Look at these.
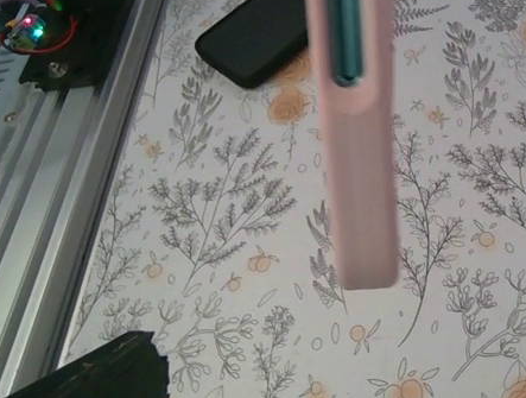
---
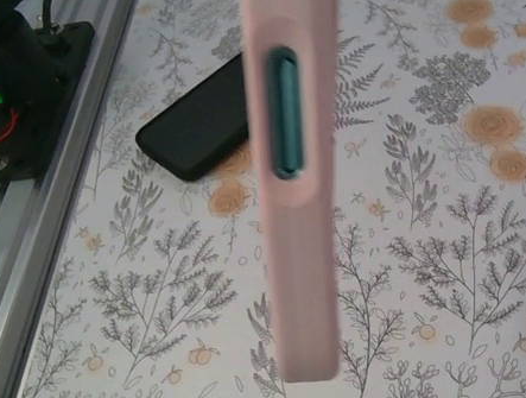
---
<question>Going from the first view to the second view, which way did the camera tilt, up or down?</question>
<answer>Up.</answer>
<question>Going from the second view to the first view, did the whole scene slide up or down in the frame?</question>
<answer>Up.</answer>
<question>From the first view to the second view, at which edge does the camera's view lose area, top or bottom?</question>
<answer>Bottom.</answer>
